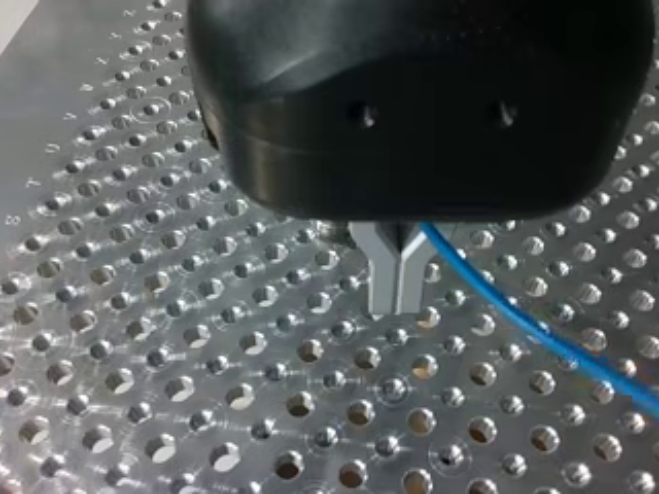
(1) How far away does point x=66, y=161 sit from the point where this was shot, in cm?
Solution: 26.9 cm
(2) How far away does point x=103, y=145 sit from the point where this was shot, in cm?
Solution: 27.5 cm
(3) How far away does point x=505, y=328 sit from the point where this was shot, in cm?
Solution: 22.5 cm
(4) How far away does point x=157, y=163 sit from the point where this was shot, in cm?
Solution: 27.2 cm
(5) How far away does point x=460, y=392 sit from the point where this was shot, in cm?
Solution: 21.0 cm
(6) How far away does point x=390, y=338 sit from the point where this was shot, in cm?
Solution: 22.3 cm
